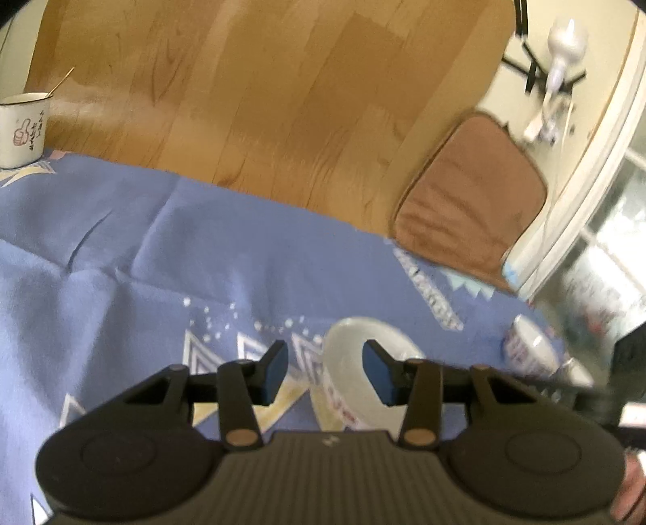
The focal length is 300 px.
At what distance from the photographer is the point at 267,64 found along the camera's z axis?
1.114 feet

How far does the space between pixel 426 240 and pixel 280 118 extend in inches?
13.27

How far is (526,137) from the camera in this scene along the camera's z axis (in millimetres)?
466

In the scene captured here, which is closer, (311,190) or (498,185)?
(311,190)

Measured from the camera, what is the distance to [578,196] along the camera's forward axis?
57.3 centimetres

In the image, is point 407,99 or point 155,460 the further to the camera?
point 407,99

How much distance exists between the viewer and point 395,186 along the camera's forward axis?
51.5 centimetres

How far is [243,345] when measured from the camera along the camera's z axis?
191 millimetres

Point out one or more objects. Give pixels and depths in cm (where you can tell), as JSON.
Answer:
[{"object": "blurred bowl", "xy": [529, 349], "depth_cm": 28.3}, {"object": "mug", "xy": [22, 129]}]

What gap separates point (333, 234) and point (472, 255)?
1.221 ft

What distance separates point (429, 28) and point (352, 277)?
1.334 ft

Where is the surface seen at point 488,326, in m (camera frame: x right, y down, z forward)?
(0.224, 0.069, 0.379)

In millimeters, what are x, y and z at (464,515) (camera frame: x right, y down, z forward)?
(22, 40, 35)

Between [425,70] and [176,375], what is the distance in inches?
19.90

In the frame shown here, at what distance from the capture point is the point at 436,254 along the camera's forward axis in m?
0.526

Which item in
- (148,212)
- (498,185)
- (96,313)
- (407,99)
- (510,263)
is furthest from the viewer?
(510,263)

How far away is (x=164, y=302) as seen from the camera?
0.607ft

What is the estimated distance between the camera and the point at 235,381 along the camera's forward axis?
3.31 inches
